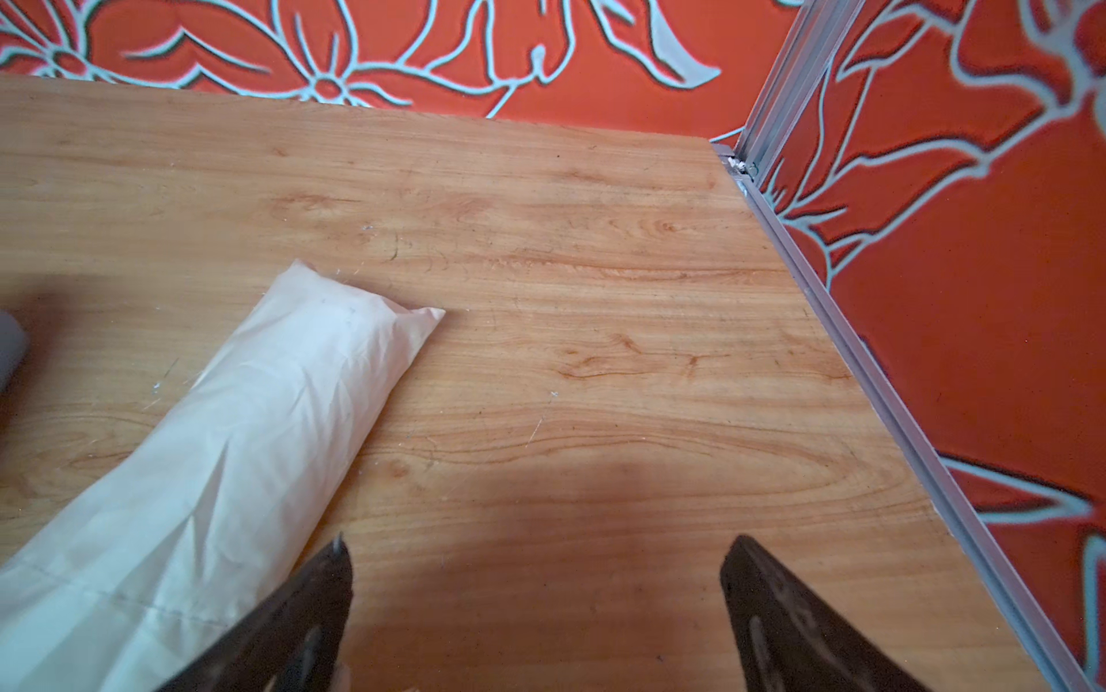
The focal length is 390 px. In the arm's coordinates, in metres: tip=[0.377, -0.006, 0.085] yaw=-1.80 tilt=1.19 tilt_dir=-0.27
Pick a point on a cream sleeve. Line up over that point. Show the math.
Cream sleeve: at (228, 457)
Going straight down, the gripper lands at: (522, 609)
Error right in the image ≈ -0.102 m
Error up in the image ≈ 0.031 m
Image right, in the arm's axes = (cos(yaw), sin(yaw)) = (cos(-1.80), sin(-1.80)) = (-0.227, -0.974)
Image up, in the arm's axes = (-sin(yaw), cos(yaw)) = (0.974, -0.227)
Move = error right × image right + error up × image up = -0.102 × (-0.227, -0.974) + 0.031 × (0.974, -0.227) = (0.053, 0.092) m
New position = tip + move = (0.377, -0.006) + (0.053, 0.092) = (0.430, 0.086) m
Length of the move = √(0.053² + 0.092²) = 0.106 m
Lined up to begin with (within 0.02 m)? 0.106 ≥ 0.02, so no
